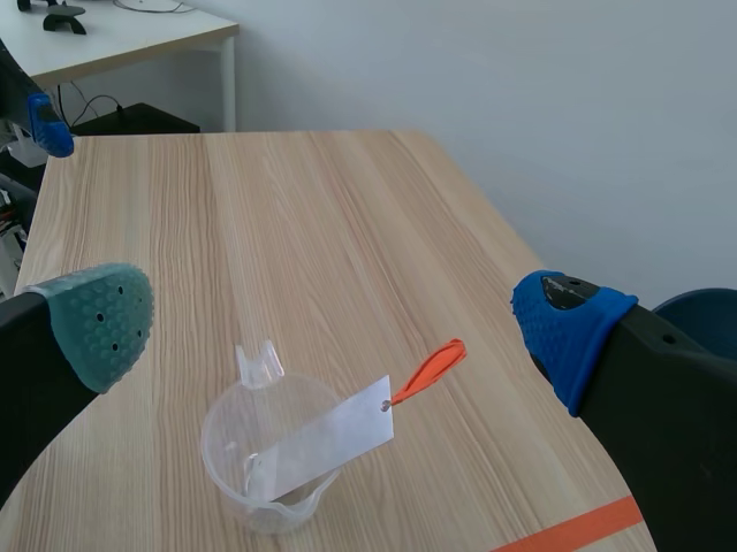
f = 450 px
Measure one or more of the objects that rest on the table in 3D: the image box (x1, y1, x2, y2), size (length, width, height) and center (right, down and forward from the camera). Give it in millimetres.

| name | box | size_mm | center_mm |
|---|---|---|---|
| clear plastic measuring cup | [202, 342, 340, 534] | [109, 86, 86] | [-65, 124, 321] |

